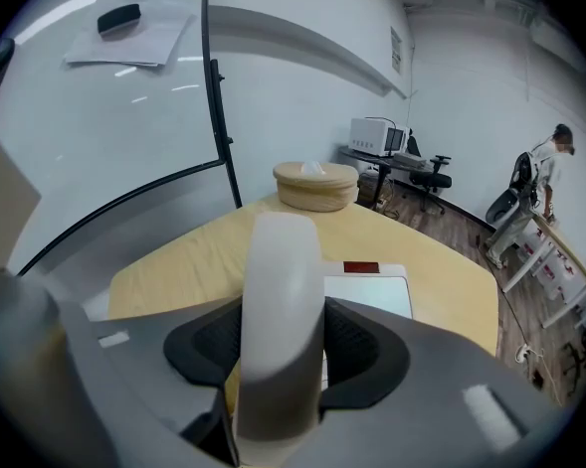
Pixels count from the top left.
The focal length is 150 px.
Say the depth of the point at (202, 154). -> Approx. 38.1cm.
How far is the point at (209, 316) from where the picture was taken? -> Approx. 6.1cm.
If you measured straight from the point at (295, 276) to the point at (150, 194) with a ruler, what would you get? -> Approx. 80.4cm.
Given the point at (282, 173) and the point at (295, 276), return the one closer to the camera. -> The point at (295, 276).
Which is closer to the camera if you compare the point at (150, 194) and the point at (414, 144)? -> The point at (150, 194).
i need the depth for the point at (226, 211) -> Approx. 82.1cm.
